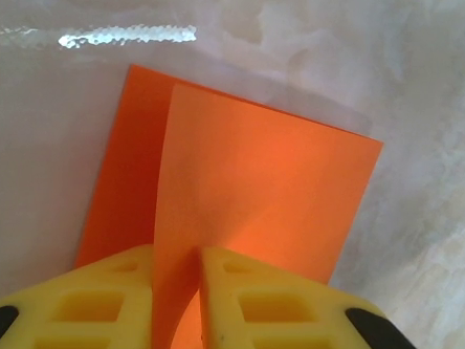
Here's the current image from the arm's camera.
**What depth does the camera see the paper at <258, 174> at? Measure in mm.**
111 mm

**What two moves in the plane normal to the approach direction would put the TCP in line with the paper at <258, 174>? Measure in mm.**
right: 21 mm / up: 9 mm

